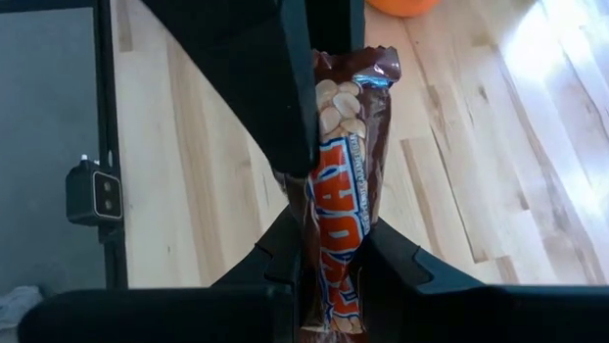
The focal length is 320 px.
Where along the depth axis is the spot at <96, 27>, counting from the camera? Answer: 39.1 cm.
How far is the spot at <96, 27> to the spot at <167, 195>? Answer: 23.6 cm.
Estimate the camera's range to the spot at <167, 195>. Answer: 34.4 cm.
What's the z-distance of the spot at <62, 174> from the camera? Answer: 34.1 cm.
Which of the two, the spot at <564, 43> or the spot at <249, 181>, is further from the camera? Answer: The spot at <564, 43>.
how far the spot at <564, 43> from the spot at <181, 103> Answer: 52.0 cm.
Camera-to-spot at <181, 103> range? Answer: 37.3 cm.
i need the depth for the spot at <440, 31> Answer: 42.8 cm.
